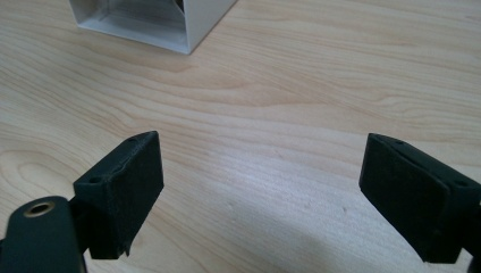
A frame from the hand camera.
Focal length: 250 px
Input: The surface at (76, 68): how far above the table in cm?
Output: 0.0 cm
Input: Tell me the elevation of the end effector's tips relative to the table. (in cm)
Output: 3.9 cm
